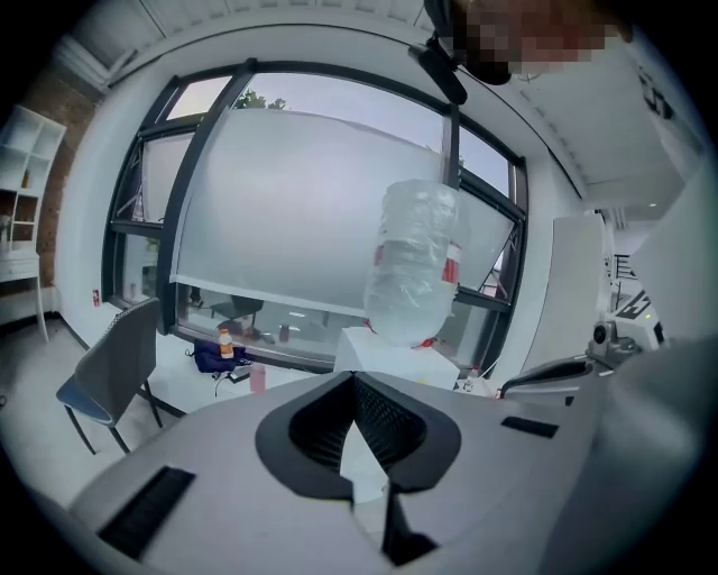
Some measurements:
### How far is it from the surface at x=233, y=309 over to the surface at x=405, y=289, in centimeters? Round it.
Around 106cm, point to point.

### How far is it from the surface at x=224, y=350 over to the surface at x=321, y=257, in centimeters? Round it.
Around 77cm, point to point.

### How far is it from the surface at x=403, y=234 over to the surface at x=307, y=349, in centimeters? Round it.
Around 96cm, point to point.

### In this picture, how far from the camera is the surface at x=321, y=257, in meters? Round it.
The camera is 0.95m from the surface at x=321, y=257.

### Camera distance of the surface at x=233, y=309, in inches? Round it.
I'd say 37in.

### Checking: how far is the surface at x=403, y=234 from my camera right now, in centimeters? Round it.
That's 39cm.

